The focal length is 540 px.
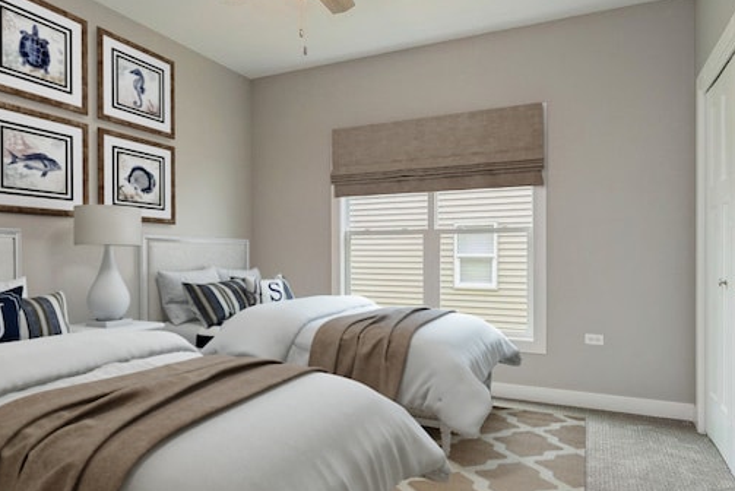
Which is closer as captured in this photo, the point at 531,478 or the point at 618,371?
the point at 531,478

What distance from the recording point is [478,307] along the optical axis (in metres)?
4.42

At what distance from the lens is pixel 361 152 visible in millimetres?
4740

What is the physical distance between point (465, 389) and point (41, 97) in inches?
119

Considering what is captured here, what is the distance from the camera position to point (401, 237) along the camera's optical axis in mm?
4734

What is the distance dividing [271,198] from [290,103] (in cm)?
93

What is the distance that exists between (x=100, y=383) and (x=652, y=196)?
365cm

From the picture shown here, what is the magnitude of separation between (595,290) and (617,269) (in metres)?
0.21

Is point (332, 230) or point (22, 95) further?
point (332, 230)

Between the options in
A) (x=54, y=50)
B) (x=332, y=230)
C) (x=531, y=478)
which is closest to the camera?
(x=531, y=478)

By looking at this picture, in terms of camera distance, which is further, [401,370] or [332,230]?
[332,230]

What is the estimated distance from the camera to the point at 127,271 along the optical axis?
3881 millimetres

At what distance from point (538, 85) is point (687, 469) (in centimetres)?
275

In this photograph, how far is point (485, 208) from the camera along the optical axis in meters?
4.41

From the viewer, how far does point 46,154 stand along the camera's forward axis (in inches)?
127

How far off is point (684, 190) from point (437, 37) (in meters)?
2.15

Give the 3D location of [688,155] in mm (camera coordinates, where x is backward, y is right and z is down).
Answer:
(-3735, 2171, -608)

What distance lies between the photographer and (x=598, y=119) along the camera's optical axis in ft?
13.1

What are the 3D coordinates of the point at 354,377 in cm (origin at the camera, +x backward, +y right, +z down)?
(-290, -7, 72)

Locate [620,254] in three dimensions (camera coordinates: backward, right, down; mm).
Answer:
(-3935, 1809, 69)

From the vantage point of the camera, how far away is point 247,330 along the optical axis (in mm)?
3127

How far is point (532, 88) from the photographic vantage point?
4.18 meters

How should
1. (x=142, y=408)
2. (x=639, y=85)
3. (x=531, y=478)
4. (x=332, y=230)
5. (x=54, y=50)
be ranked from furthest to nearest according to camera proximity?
(x=332, y=230) > (x=639, y=85) > (x=54, y=50) > (x=531, y=478) > (x=142, y=408)
